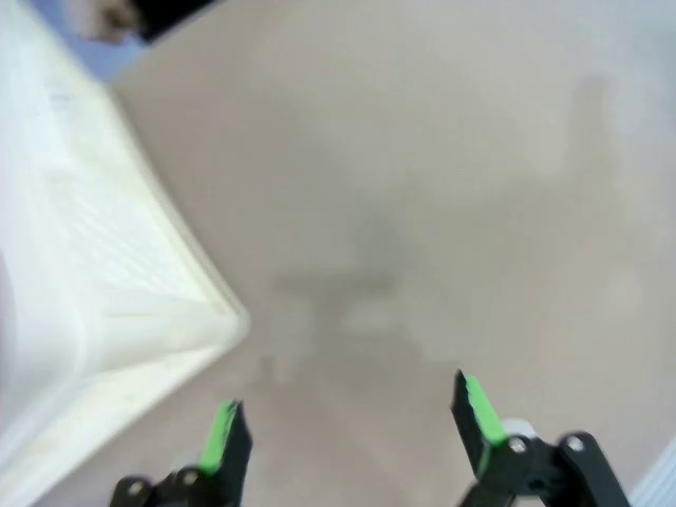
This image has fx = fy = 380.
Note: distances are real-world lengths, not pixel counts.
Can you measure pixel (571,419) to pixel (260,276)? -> 10.6 inches.
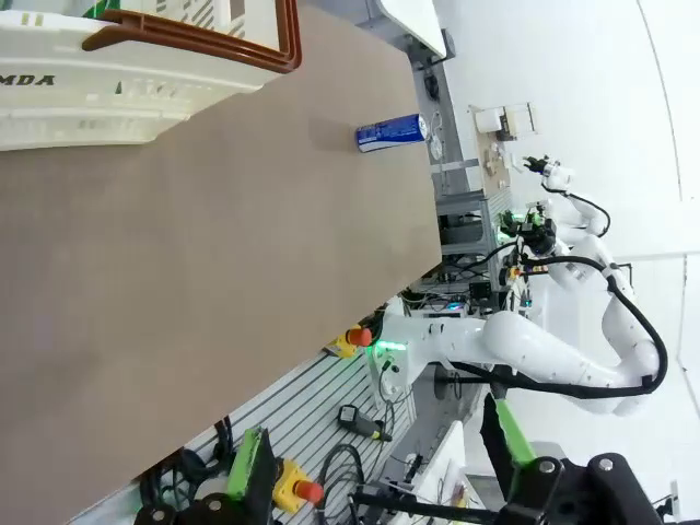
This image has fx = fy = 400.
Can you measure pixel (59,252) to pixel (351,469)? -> 32.7 inches.
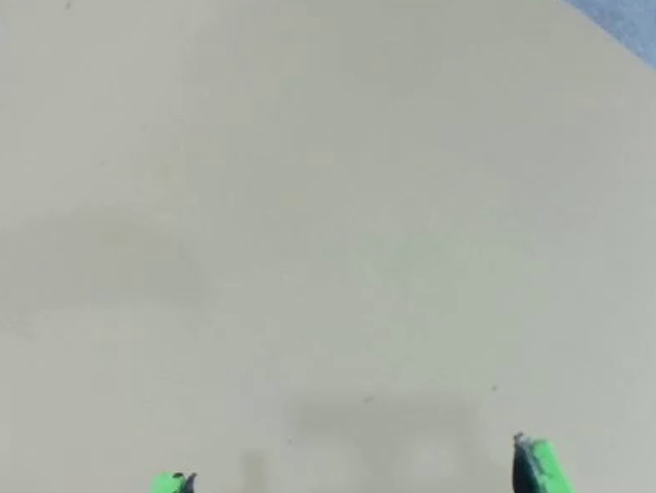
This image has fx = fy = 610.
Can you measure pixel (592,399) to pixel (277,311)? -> 6.1 inches.
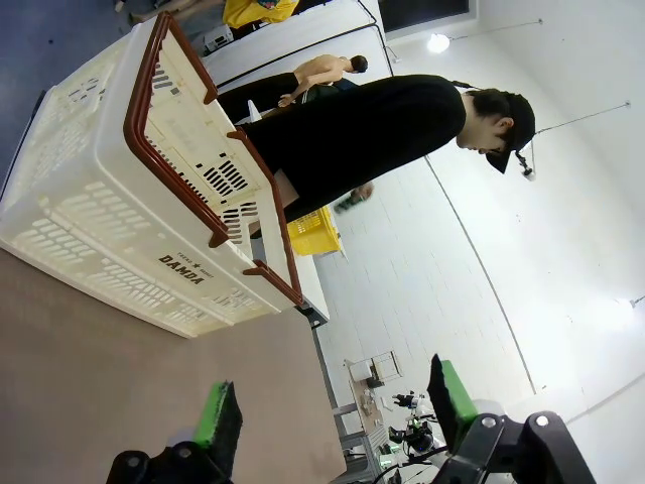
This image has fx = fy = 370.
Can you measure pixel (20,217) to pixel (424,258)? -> 157.7 inches.
